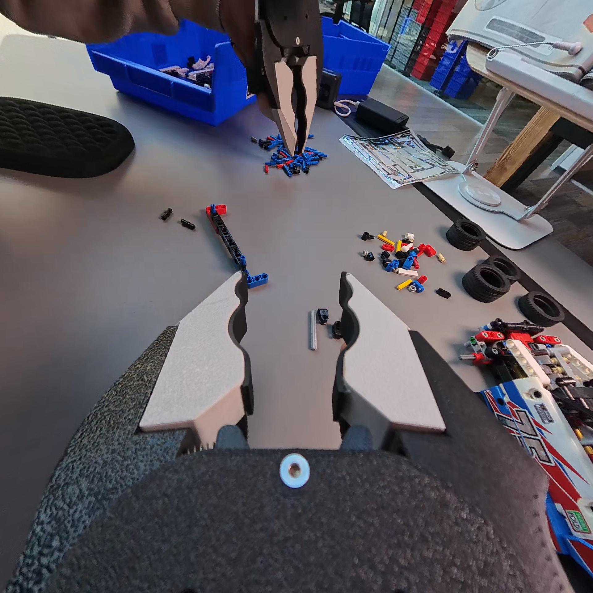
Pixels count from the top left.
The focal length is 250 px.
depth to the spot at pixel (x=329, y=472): 49 mm
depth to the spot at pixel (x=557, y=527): 153 mm
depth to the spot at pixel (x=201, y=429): 62 mm
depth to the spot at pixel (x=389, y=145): 508 mm
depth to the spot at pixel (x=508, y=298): 304 mm
